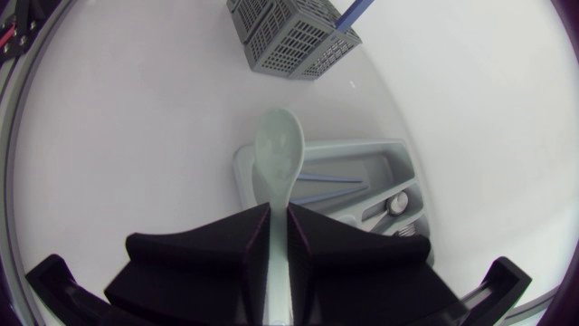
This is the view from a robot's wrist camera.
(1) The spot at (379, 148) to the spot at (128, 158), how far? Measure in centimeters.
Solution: 36.7
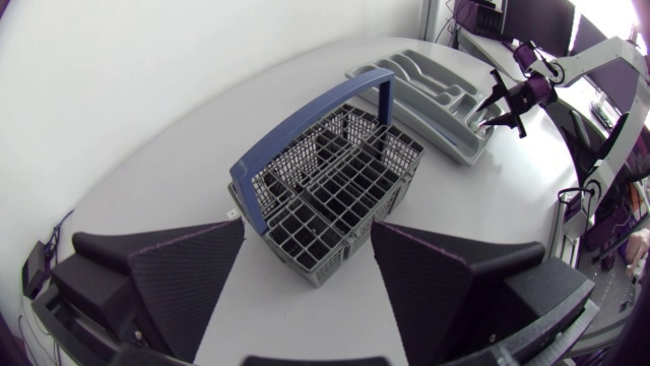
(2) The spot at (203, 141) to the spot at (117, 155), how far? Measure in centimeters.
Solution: 30.2
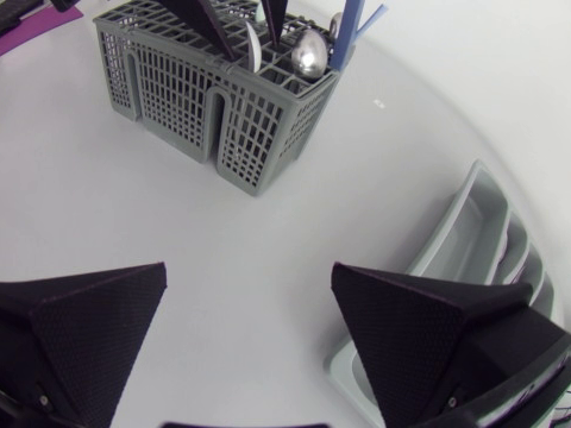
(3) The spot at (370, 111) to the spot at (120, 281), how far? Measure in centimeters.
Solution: 40.9
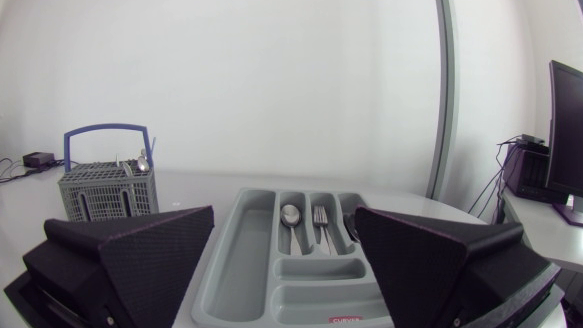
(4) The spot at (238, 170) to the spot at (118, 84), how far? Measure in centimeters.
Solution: 61.8
